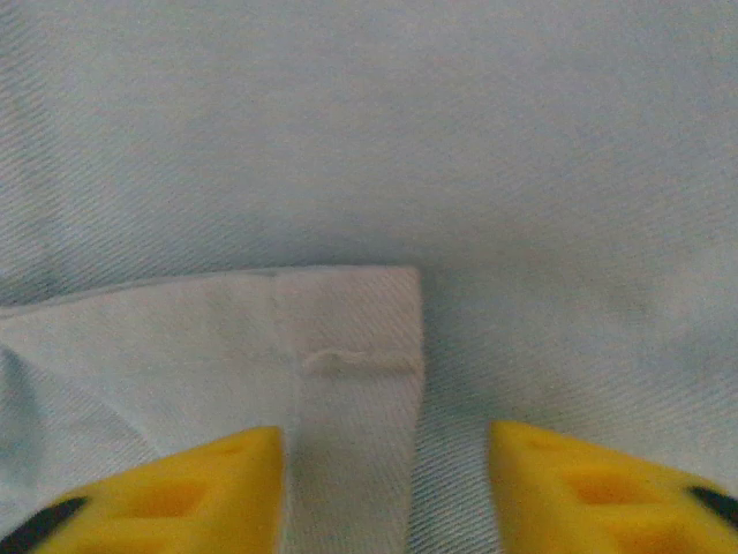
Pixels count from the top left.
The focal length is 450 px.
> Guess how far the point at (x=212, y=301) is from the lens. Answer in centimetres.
9.8 cm.
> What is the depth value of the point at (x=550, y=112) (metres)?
0.103 m.
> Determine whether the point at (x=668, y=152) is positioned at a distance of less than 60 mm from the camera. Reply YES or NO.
NO.
